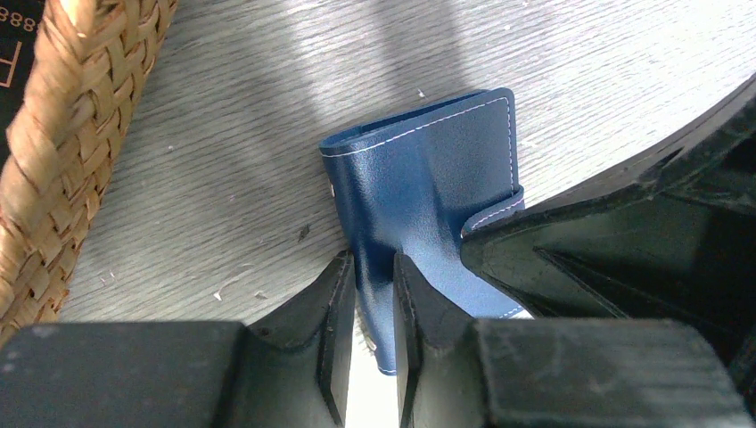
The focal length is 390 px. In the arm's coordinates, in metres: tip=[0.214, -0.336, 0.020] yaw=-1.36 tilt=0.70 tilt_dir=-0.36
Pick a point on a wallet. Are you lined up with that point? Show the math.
Wallet: at (421, 165)
Going straight down, the gripper lands at: (369, 262)
Error right in the picture ≈ 0.015 m
Error up in the picture ≈ 0.039 m
Picture right, in the arm's axes = (cos(yaw), sin(yaw)) = (cos(-1.36), sin(-1.36)) = (0.209, -0.978)
Picture up, in the arm's axes = (-sin(yaw), cos(yaw)) = (0.978, 0.209)
Move = error right × picture right + error up × picture up = 0.015 × (0.209, -0.978) + 0.039 × (0.978, 0.209) = (0.041, -0.007) m
Target = tip + move = (0.214, -0.336) + (0.041, -0.007) = (0.255, -0.343) m
Length of the move = √(0.041² + (-0.007)²) = 0.042 m
Lined up (within 0.02 m)? 0.042 ≥ 0.02, so no
